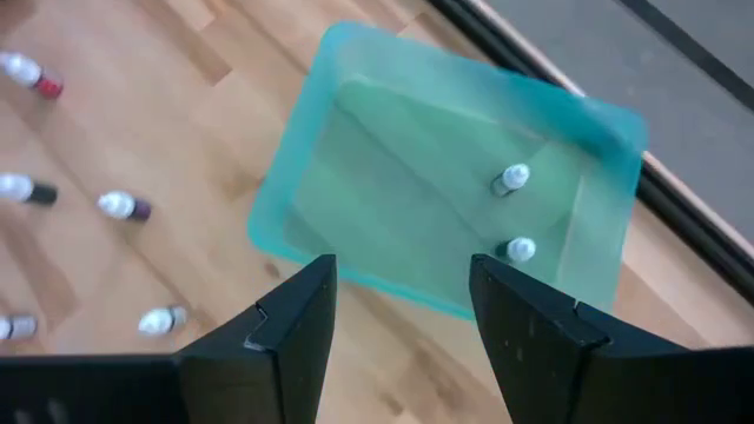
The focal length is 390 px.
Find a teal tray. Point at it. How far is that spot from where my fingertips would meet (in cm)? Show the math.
Where the fingertips would meet: pixel (412, 275), depth ≈ 10.9 cm
Teal tray: pixel (415, 121), depth ≈ 35.0 cm
Forward = object depth - fingertip depth = 35.0 - 10.9 = 24.1 cm
Right of the fingertips ≈ 2.6 cm
Down from the fingertips ≈ -9.8 cm
Total distance = sqrt(forward^2 + right^2 + down^2) = sqrt(24.1^2 + 2.6^2 + (-9.8)^2) = 26.1 cm
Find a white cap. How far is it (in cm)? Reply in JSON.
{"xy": [116, 201], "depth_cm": 28.6}
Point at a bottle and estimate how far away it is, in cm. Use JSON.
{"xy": [21, 68], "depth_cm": 30.7}
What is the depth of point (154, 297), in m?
0.314
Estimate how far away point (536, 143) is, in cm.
34.9
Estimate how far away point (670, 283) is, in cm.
32.9
